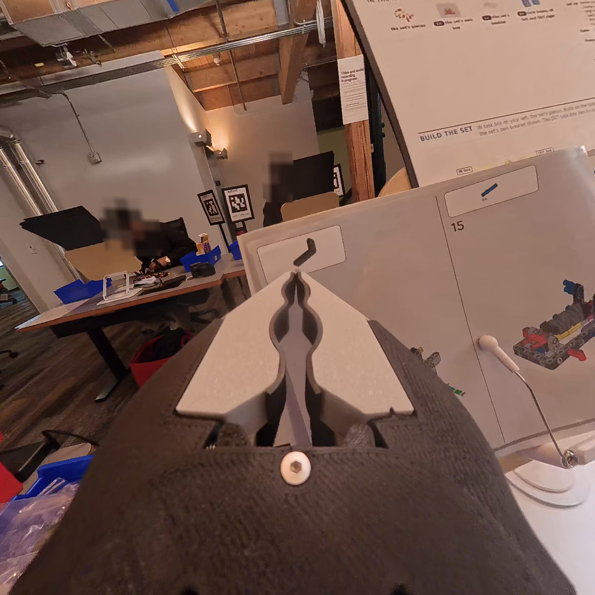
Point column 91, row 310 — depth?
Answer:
~1.434 m.
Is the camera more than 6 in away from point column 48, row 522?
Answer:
Yes.
